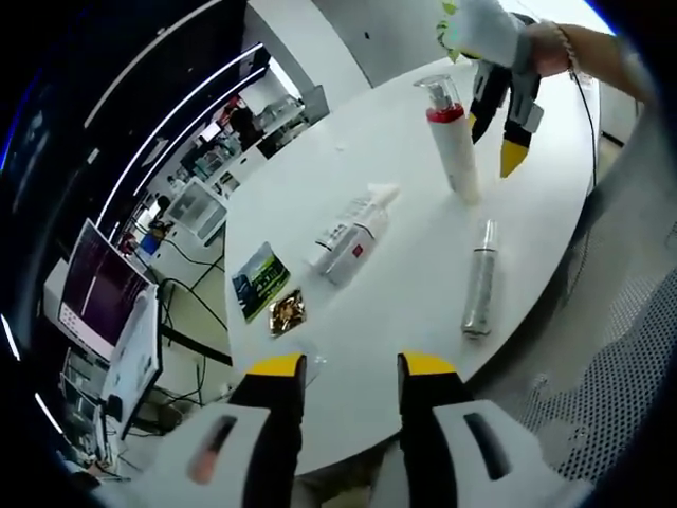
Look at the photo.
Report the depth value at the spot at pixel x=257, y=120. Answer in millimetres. 3339
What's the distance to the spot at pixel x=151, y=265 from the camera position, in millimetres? 2030
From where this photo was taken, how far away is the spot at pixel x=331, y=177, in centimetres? 50.7
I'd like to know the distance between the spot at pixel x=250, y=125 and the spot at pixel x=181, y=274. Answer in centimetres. 275.8
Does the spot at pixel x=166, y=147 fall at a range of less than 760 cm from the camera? yep
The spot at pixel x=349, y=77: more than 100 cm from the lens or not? yep
